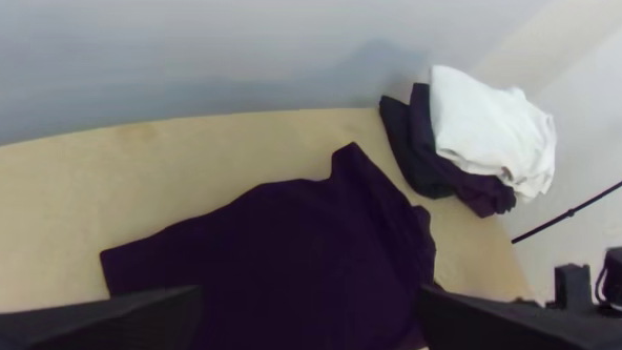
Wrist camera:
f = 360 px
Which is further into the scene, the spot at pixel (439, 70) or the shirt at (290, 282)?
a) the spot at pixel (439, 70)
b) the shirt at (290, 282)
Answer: a
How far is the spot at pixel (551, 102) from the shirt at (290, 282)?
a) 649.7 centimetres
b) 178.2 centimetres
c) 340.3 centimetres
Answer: b
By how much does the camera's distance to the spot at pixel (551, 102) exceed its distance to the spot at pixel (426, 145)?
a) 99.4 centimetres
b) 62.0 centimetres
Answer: a
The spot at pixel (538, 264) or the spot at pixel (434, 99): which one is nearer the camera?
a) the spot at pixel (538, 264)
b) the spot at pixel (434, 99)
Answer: b
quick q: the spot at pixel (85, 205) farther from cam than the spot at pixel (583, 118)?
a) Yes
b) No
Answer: b
